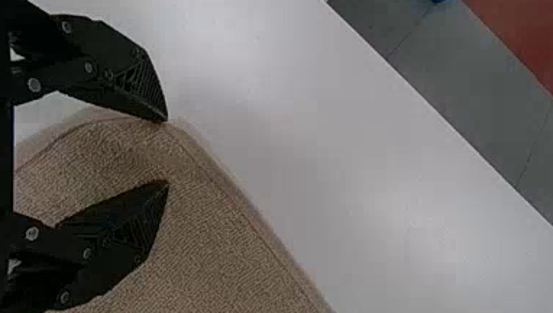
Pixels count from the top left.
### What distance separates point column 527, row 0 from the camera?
178.5 cm

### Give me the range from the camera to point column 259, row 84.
23.4 cm

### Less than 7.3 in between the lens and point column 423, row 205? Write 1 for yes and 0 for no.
0

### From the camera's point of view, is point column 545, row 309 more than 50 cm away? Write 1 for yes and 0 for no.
0

